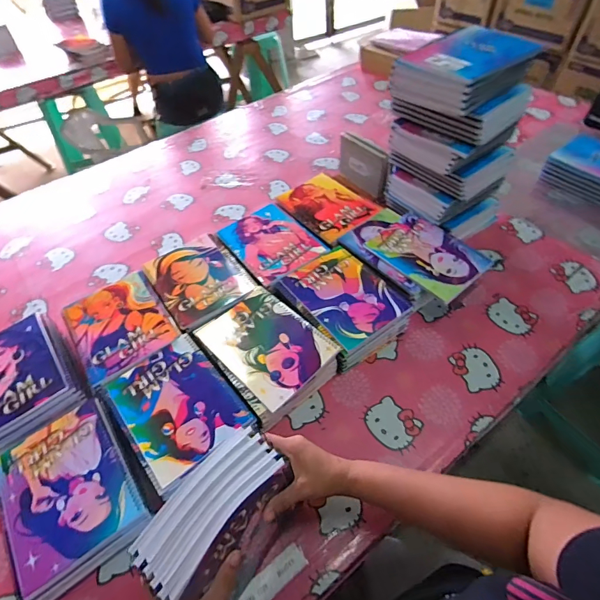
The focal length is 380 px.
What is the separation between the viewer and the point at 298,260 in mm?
743

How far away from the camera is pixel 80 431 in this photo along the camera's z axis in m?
0.556

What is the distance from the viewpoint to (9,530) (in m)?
0.477

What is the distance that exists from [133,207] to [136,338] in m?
0.510

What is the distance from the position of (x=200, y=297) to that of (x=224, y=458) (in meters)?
0.363

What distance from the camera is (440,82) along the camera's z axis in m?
0.622

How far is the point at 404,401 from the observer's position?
2.052ft

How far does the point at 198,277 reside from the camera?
0.731m

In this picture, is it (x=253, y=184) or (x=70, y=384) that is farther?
(x=253, y=184)

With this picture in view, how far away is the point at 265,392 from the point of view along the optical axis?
572 millimetres

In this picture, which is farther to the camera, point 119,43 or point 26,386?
point 119,43

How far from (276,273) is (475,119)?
43.4 centimetres

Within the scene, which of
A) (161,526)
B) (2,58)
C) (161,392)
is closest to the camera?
(161,526)

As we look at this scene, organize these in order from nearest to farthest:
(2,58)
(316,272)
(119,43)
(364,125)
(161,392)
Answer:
(161,392), (316,272), (364,125), (119,43), (2,58)

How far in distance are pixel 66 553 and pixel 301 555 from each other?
0.291 meters

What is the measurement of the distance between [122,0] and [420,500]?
1960 millimetres

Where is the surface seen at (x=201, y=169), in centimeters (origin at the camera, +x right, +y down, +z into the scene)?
(-28.9, -38.3, 111.0)

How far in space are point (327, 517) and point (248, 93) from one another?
2633mm

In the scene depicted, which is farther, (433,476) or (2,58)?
(2,58)

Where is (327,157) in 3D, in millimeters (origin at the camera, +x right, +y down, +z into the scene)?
(80, -410, 1093)

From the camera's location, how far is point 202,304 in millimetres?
686

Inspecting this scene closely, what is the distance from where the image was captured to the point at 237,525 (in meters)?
0.383

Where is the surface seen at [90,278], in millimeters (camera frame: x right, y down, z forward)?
(-468, -48, 846)
